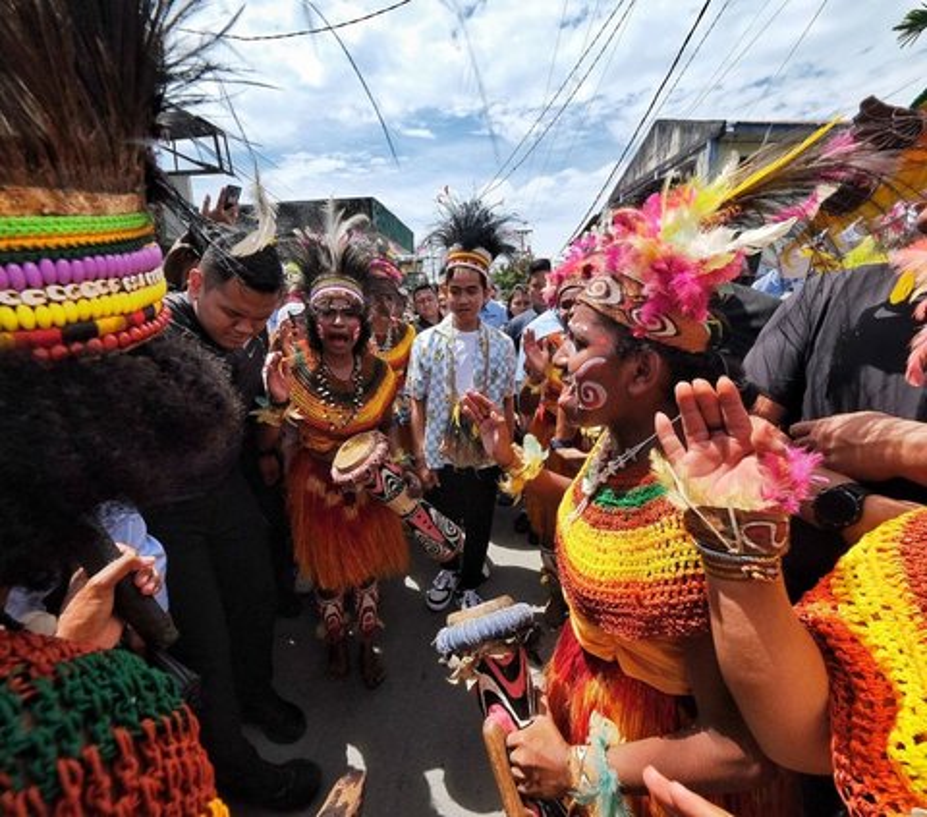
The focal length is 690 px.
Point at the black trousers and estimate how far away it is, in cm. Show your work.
Position in the image: (223, 609)
Opposite edges: (211, 493), (234, 775)
Span in the image = sqrt((234 - 211)^2 + (775 - 493)^2) = 283 px
Real span ≈ 67.7 cm
Depth = focal length * real span / span in the image = 690 * 67.7 / 283 = 165.1 cm
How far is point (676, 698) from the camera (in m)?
1.101
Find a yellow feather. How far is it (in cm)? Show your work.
Position in the image: (779, 163)
Opposite edges: (723, 201), (839, 120)
Span in the image = sqrt((839 - 723)^2 + (201 - 120)^2) = 141 px
Real span ≈ 22.8 cm
Depth = focal length * real span / span in the image = 690 * 22.8 / 141 = 111.6 cm
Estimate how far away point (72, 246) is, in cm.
75.2
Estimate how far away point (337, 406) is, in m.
2.136
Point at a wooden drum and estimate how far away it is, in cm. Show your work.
Position in the image: (394, 493)
Opposite edges: (342, 443), (458, 553)
Span in the image = sqrt((458 - 342)^2 + (553 - 443)^2) = 160 px
Real span ≈ 45.2 cm
Depth = focal length * real span / span in the image = 690 * 45.2 / 160 = 194.9 cm
